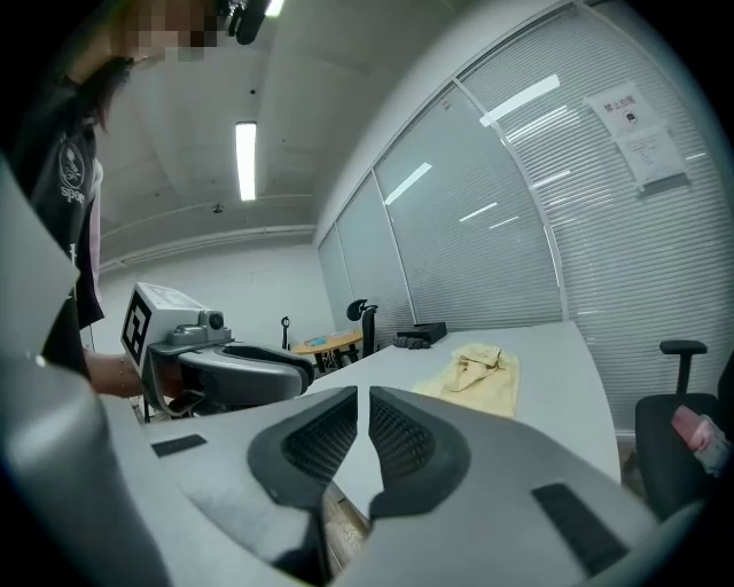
1. Could you check if point (463, 290) is closer to the camera than 70 cm?
no
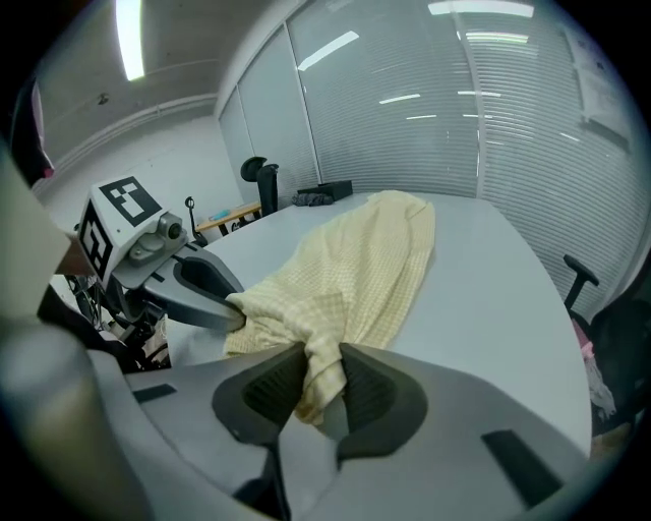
2. Could you check if point (255, 359) is closer to the camera than 20 cm?
yes
